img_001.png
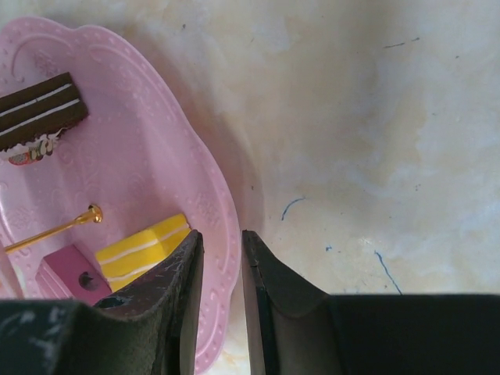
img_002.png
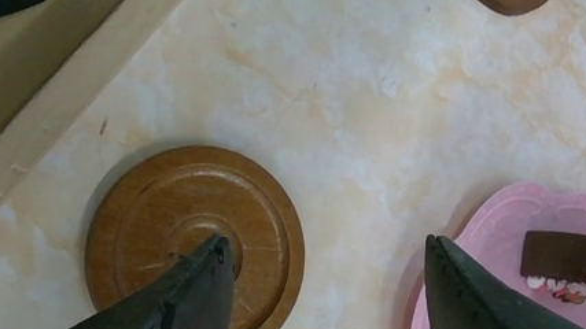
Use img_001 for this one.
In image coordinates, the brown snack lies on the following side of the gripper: left.
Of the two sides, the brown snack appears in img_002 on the right.
